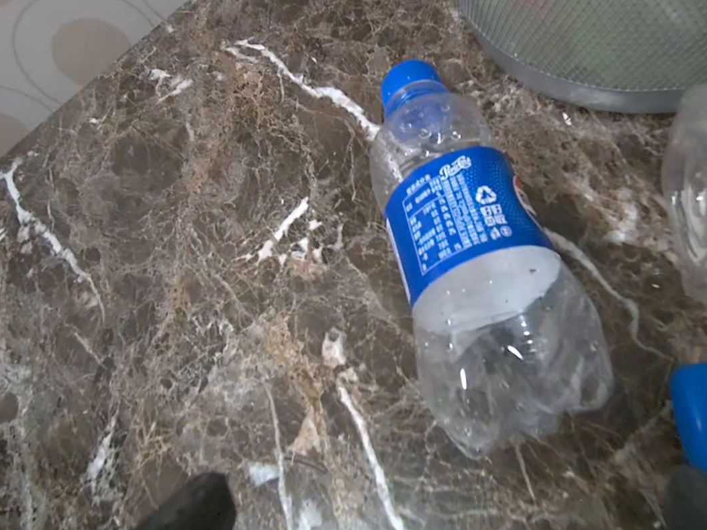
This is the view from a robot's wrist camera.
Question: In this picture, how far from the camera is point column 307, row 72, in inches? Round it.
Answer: roughly 11 inches

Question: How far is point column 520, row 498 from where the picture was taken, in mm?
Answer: roughly 162 millimeters

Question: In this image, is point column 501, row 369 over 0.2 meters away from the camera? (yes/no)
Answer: no

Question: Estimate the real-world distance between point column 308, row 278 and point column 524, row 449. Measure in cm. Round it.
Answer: roughly 13 centimeters

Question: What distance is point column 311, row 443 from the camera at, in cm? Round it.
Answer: roughly 21 centimeters

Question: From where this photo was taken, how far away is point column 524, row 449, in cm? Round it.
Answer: roughly 17 centimeters

